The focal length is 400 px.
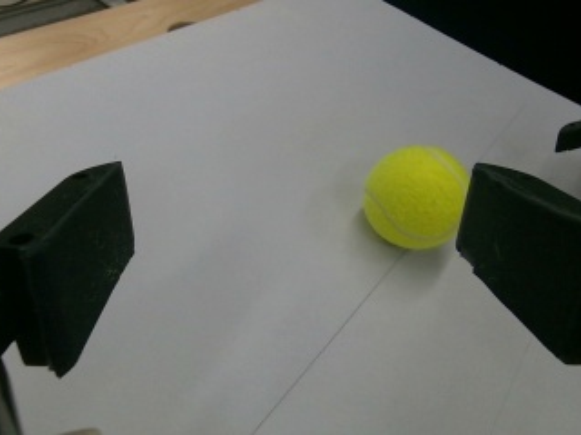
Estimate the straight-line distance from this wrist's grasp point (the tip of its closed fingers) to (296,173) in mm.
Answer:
192

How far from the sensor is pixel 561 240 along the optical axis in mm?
74

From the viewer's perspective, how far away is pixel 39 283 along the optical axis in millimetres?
64

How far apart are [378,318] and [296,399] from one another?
0.232 ft

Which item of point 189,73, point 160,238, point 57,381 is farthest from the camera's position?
point 189,73

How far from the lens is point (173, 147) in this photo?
0.29 m

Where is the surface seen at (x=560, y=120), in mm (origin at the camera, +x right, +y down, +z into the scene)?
(288, -104, 435)

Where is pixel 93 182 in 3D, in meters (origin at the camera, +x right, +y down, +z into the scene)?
(-0.042, -0.008, 0.081)

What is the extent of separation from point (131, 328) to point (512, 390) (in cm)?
21.6

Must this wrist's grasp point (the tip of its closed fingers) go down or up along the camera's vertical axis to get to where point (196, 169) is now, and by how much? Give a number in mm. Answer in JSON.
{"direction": "up", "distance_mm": 30}

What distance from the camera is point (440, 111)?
394 millimetres

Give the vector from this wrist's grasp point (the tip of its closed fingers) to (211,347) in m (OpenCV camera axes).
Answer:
(-0.041, 0.073, 0.098)

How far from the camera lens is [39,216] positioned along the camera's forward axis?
7.0 centimetres

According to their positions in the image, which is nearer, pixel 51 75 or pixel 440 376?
pixel 440 376

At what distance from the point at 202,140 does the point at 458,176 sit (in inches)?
7.10

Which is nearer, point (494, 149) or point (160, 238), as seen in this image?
point (160, 238)

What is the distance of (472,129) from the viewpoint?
38.7 centimetres

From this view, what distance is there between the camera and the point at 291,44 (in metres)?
0.41

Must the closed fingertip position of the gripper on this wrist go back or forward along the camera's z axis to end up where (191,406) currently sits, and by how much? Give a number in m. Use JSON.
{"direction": "forward", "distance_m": 0.079}

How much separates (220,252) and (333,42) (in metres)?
0.30

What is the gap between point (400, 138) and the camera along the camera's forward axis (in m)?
0.35

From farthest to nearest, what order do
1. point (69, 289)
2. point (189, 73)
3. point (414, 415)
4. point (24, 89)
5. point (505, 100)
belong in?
point (505, 100) > point (189, 73) > point (24, 89) > point (414, 415) > point (69, 289)

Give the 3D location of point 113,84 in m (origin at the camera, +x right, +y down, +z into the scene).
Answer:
(-0.147, -0.110, 0.317)

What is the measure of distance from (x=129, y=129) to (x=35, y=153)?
0.07 meters

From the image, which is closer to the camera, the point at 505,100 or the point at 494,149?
the point at 494,149

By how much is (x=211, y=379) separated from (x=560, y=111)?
0.46 metres

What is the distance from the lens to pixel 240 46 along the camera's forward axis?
1.286 ft
